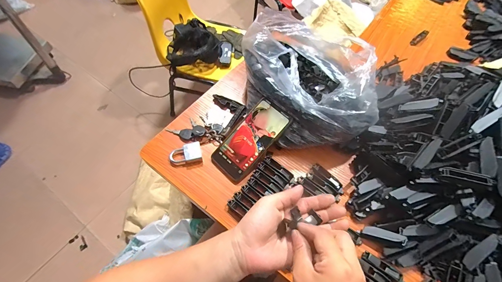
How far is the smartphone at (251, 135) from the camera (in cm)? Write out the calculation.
Opposite edges: (279, 108), (224, 173)
True size parallel to the image plane ≈ 16.8 cm
Apparent size = √((279 − 224)² + (173 − 108)²) = 85 px
Focal length ≈ 250 px
Distance = focal length × true size / apparent size = 250 × 16.8 / 85 = 49.4 cm
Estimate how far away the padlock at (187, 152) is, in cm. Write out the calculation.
Opposite edges: (168, 158), (201, 150)
True size parallel to the image plane ≈ 6.7 cm
Apparent size = √((201 − 168)² + (158 − 150)²) = 34 px
Distance = focal length × true size / apparent size = 250 × 6.7 / 34 = 49.3 cm
